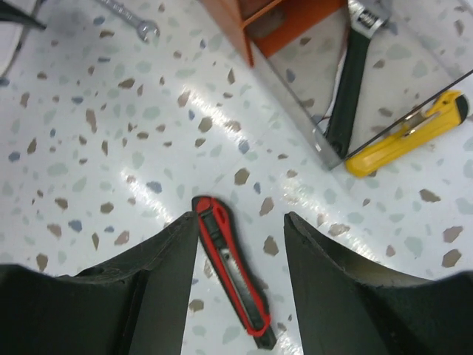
How big is the sideways gap from the hand to the small silver wrench at [145, 26], and which way in mm? Number only. Use signs: + is right. -115
From the camera, how far is the small silver wrench at [145, 26] in mm? Number only. 345
